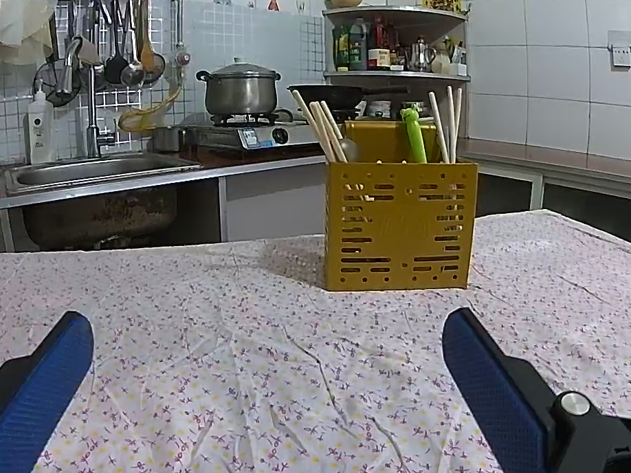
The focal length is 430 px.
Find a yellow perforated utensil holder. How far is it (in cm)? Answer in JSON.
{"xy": [401, 225], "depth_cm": 39.9}
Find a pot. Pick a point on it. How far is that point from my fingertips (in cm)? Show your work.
Where the fingertips would meet: at (264, 307), depth ≈ 13.1 cm
Pot: at (240, 88), depth ≈ 135.5 cm
Forward = object depth - fingertip depth = 135.5 - 13.1 = 122.4 cm
Right of the fingertips ≈ -8.0 cm
Down from the fingertips ≈ -38.6 cm
Straight-line distance = √(forward² + right² + down²) = √(122.4² + (-8.0)² + (-38.6)²) = 128.6 cm
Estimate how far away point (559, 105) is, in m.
1.58
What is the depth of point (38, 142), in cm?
128.1
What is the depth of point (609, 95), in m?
1.36
